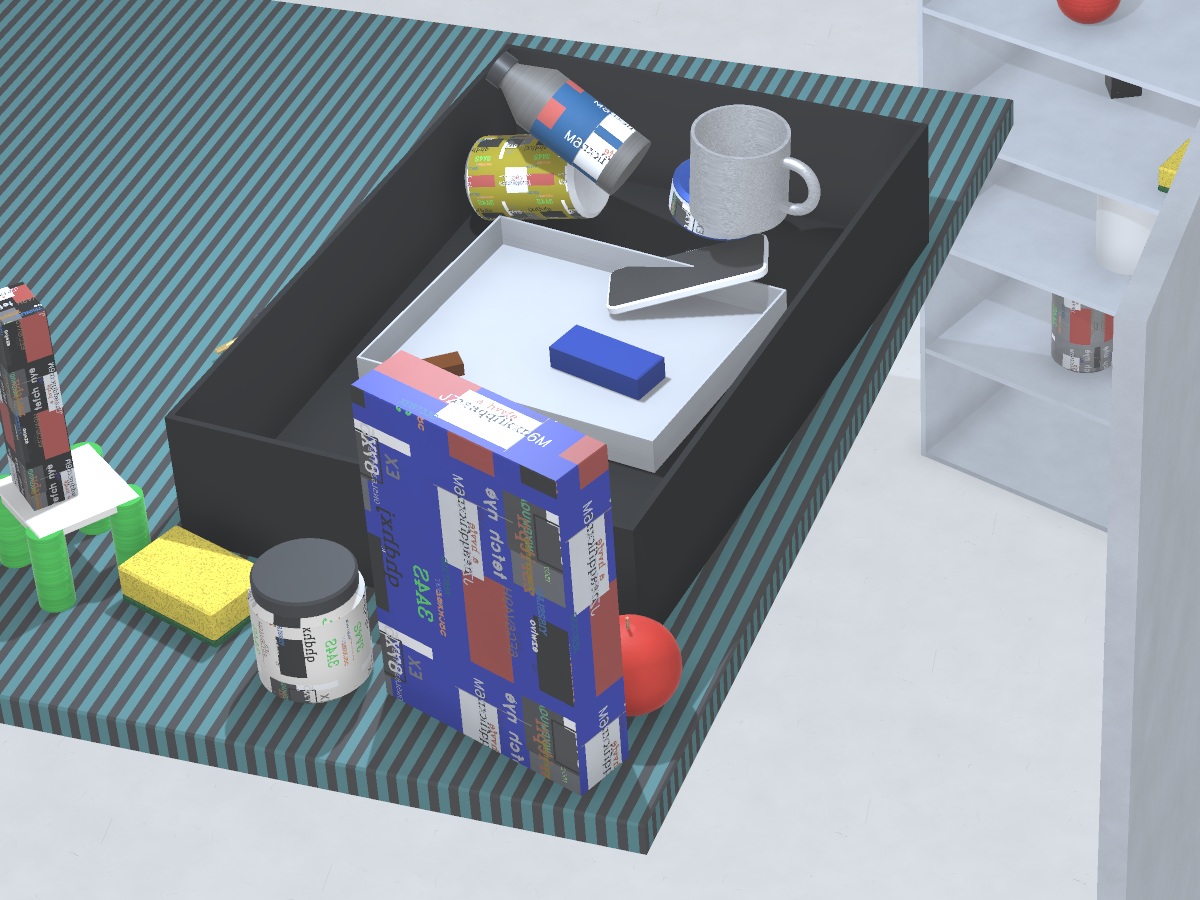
Relative to the camera, the phone @ (689,280) sits at a depth of 315 centimeters.
From where the picture was taken, the block @ (607,362) is about 307 centimeters away.
Measured point to point, the tray @ (563,290) and the block @ (607,362) are 15 centimeters apart.
As for the point at (1033,290) and the point at (548,305), the farther away is the point at (1033,290).
Of the point at (593,407) and the point at (242,897), the one farther from the camera is the point at (242,897).
The z-distance from the camera to the bottle @ (570,122) is 314 centimeters.
The tray @ (563,290) lies at roughly 320 centimeters from the camera.
When the point at (197,425) and the point at (12,41) are compared by distance to the camera, the closer is the point at (197,425).
